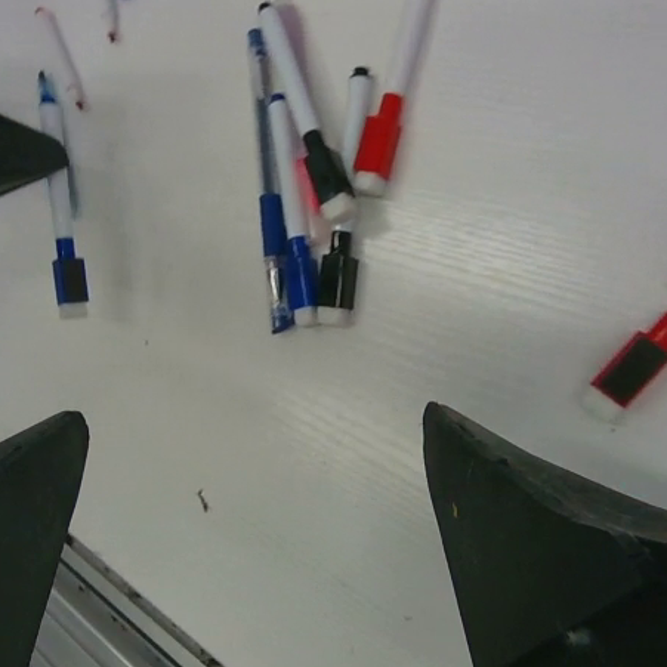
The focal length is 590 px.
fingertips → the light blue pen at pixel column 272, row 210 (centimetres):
14.5
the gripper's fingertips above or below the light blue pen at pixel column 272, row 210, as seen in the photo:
below
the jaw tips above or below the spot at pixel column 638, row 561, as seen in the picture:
above
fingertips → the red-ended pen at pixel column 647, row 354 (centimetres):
12.8
